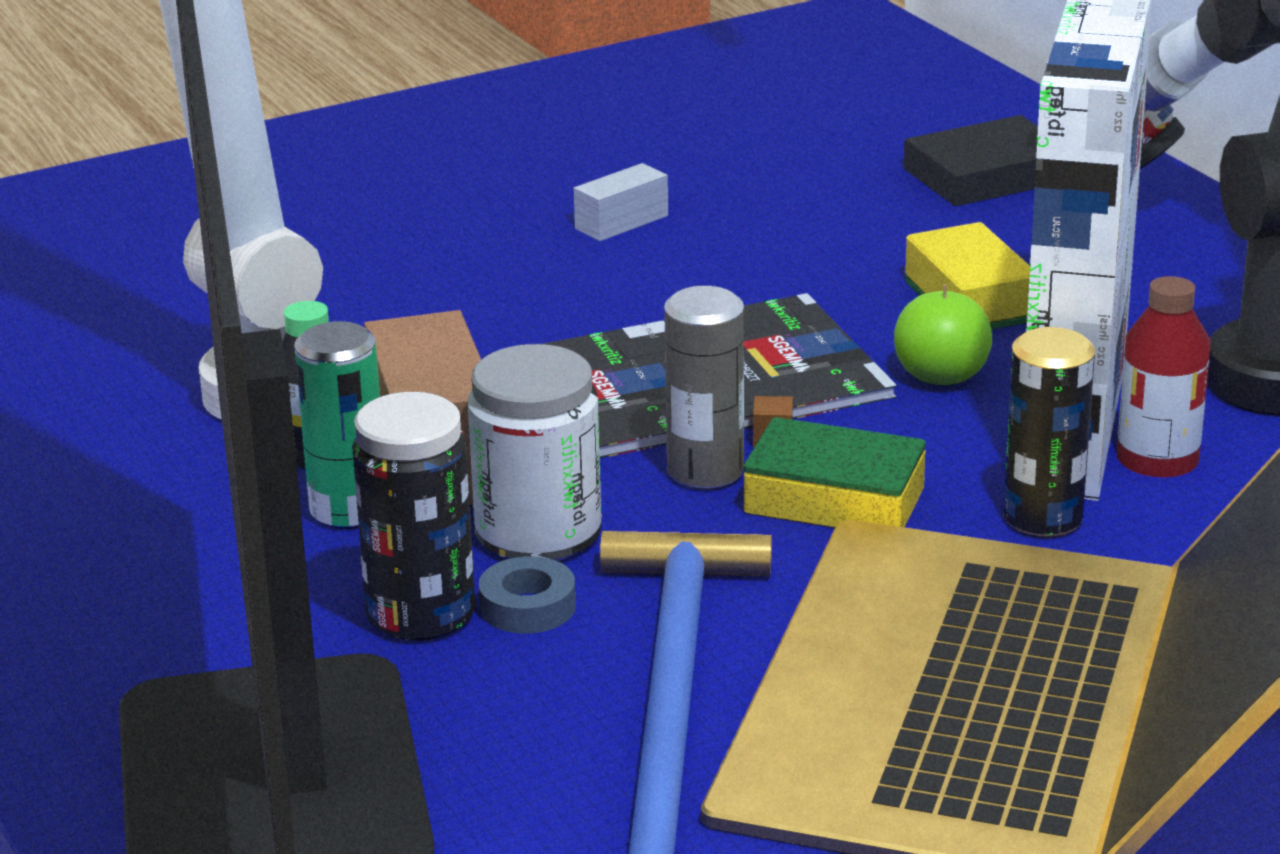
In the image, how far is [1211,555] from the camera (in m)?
1.671

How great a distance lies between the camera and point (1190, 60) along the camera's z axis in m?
2.084

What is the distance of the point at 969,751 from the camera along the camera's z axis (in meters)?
1.576

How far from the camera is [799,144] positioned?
2.377 metres

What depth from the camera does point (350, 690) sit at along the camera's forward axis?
5.405 ft

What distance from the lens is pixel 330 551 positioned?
1806 millimetres

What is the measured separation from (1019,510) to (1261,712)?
0.424 metres

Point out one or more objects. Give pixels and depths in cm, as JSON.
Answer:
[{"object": "bottle", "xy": [1164, 384], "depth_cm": 183.3}, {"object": "block", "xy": [621, 201], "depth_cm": 221.3}]

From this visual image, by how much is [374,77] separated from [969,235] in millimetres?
2909

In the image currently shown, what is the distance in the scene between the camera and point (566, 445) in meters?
1.744

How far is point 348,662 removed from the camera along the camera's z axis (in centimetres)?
167.4

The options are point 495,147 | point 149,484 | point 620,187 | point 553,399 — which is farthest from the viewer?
point 495,147

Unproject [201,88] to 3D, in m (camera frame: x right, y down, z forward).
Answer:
(-0.221, -0.170, 1.369)

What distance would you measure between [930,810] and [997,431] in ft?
1.515

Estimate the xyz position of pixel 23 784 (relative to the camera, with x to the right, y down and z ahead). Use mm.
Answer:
(-360, 209, 1588)

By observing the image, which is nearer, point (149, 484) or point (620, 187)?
point (149, 484)

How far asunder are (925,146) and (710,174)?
0.605 ft

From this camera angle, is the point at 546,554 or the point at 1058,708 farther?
the point at 546,554
